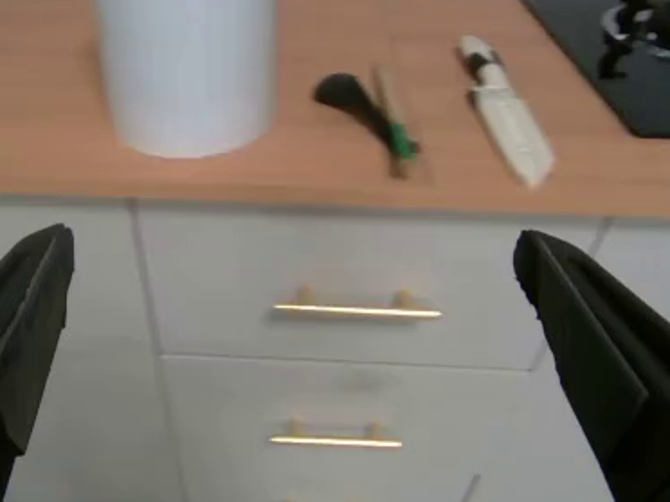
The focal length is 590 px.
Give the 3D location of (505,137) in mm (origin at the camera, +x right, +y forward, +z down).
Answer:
(138, 514, -94)

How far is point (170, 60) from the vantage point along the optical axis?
0.406 m

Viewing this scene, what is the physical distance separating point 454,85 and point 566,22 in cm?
23.2

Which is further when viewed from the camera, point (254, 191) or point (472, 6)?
point (472, 6)

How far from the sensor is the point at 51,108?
0.493m

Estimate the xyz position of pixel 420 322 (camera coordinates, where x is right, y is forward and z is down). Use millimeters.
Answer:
(80, 586, 70)

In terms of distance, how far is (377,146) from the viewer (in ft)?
1.637

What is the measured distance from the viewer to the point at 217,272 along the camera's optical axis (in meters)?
0.524

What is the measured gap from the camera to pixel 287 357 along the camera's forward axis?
622 millimetres

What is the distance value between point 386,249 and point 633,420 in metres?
0.414

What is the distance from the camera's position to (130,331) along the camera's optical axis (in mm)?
583

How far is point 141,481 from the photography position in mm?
850

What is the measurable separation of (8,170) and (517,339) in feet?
1.592

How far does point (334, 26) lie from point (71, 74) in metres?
0.298

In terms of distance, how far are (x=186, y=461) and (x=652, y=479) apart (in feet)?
2.598

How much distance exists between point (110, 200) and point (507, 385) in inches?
18.02

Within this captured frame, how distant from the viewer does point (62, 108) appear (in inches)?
19.45

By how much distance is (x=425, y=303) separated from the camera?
1.849 ft

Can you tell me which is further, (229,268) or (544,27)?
(544,27)

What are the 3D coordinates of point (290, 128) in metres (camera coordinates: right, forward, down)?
(-0.039, 0.506, -0.104)

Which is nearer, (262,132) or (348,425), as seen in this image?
(262,132)
